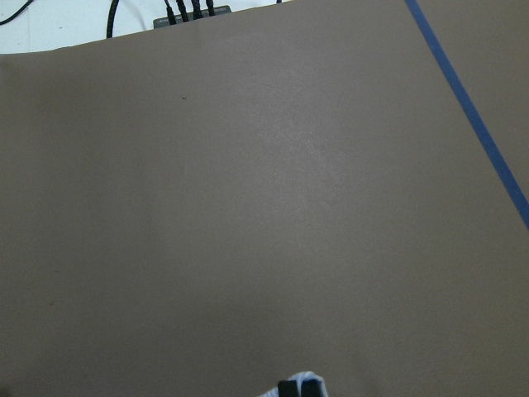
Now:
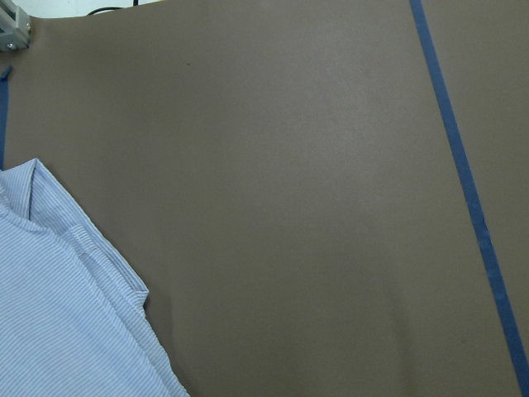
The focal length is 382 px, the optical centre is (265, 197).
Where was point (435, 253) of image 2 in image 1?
[506, 290]
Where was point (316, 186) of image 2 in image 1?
[355, 225]
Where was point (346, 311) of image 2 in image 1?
[422, 375]
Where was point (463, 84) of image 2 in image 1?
[488, 103]
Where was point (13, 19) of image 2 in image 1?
out of view
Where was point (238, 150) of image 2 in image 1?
[256, 191]
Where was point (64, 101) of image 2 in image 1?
[28, 148]
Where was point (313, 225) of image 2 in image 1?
[361, 272]
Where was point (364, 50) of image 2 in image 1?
[379, 74]
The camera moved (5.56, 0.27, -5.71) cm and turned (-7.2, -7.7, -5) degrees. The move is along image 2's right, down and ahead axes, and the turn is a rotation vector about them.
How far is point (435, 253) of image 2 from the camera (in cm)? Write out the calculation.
In image 1: (506, 290)
Lens distortion: small
Corrected for the turn = (506, 290) rotated by (7.2, 7.7, 5) degrees = (569, 271)
Shift in x = 569 − 435 = 134 px
Pixels from centre = 569 − 265 = 304 px
Depth = (focal length × move right − pixels from centre × move ahead) ÷ shift = (382 × 5.56 − 304 × (-5.71)) ÷ 134 = (2123.92 − (-1735.84)) ÷ 134 = 3859.76 ÷ 134 = 28.8 cm
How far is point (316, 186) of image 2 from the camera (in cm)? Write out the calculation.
In image 1: (355, 225)
Lens distortion: small
Corrected for the turn = (355, 225) rotated by (7.2, 7.7, 5) degrees = (410, 187)
Shift in x = 410 − 316 = 94 px
Pixels from centre = 410 − 265 = 145 px
Depth = (focal length × move right − pixels from centre × move ahead) ÷ shift = (382 × 5.56 − 145 × (-5.71)) ÷ 94 = (2123.92 − (-827.95)) ÷ 94 = 2951.87 ÷ 94 = 31.4 cm
